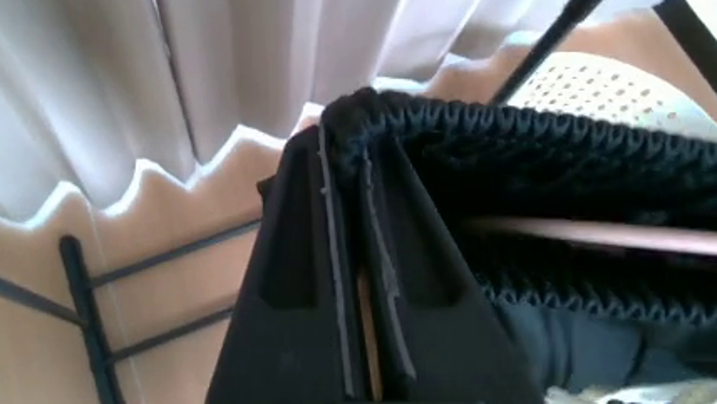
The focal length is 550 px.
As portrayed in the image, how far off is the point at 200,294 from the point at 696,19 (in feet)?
4.941

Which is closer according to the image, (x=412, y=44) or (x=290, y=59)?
(x=290, y=59)

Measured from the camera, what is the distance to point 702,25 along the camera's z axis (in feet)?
5.116

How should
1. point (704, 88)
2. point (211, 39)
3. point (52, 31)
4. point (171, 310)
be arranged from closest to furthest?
point (52, 31), point (211, 39), point (171, 310), point (704, 88)

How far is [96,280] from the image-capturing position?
3.735ft

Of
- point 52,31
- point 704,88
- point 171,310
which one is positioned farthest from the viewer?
point 704,88

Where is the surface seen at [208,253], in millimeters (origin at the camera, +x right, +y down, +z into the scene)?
(-341, 117, 1215)

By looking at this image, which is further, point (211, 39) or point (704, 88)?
point (704, 88)

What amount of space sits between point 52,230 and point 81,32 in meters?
0.566

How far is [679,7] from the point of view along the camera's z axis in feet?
5.266

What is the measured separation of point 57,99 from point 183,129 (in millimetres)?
258

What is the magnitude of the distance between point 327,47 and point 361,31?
0.324ft

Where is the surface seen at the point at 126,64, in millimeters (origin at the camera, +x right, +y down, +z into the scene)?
(-384, -227, 855)

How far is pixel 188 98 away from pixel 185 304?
1.521ft

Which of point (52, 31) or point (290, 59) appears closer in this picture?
point (52, 31)

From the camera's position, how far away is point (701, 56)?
1588 millimetres

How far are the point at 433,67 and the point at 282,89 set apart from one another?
0.444m

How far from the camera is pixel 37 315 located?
1.117m

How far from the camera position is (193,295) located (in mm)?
1178

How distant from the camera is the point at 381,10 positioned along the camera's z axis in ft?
3.354

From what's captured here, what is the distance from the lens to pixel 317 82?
1285 millimetres

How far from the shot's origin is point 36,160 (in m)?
1.023

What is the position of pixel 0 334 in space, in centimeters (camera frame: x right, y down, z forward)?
(-75.6, 28.2, 109.2)
